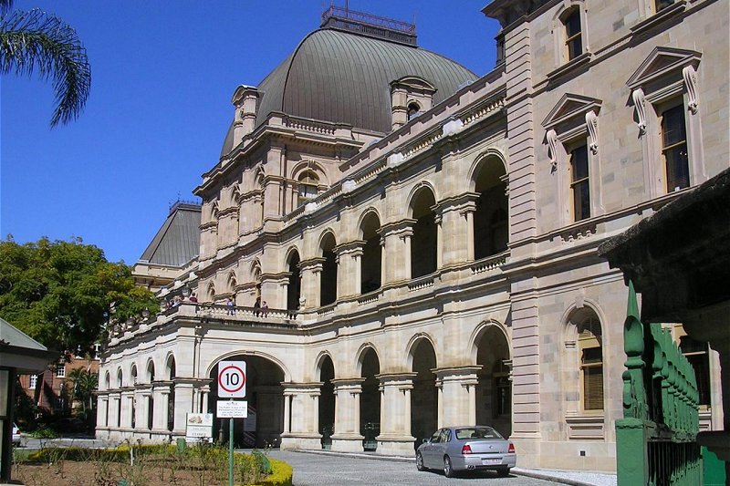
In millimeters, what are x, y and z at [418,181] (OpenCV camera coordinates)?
(2092, -2396, 32844)

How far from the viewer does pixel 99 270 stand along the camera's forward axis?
169 feet

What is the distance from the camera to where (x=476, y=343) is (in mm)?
28781

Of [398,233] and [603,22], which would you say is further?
[398,233]

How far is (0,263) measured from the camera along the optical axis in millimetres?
50844

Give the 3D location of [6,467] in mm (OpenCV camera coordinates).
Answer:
(-5713, 3580, 13367)

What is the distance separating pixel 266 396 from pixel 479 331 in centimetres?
1940

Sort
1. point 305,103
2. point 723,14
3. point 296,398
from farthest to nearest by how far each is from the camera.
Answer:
point 305,103, point 296,398, point 723,14

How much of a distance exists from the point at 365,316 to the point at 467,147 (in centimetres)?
996

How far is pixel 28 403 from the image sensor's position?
55.1 metres

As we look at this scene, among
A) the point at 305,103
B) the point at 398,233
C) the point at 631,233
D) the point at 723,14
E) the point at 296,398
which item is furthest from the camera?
the point at 305,103

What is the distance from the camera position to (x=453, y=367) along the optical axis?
1145 inches

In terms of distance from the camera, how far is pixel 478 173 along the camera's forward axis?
29.6 m

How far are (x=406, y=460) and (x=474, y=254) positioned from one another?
867 centimetres

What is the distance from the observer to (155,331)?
43188 millimetres

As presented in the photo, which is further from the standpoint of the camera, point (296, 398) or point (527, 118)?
point (296, 398)

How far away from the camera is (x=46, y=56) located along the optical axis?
59.3ft

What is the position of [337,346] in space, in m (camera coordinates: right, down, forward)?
(-1.28, 4.79, 38.56)

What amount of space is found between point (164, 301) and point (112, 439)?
1625cm

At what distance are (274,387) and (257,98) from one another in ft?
60.0

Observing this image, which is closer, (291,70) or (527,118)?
(527,118)

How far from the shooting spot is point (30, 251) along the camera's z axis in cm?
5241

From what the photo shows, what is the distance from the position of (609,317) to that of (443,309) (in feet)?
31.5
